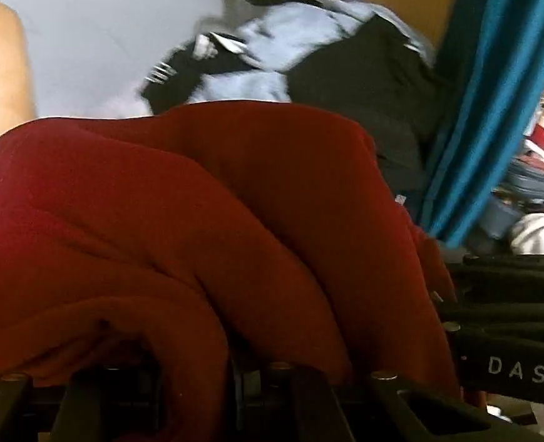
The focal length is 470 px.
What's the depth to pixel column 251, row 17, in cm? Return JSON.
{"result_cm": 201.4}

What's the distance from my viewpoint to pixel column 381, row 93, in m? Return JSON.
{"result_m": 0.639}

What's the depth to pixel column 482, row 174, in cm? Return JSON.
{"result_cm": 69.3}

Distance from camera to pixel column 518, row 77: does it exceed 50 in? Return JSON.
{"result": false}

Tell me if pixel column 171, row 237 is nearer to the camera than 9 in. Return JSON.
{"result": true}

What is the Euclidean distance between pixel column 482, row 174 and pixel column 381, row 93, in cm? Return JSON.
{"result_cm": 21.5}

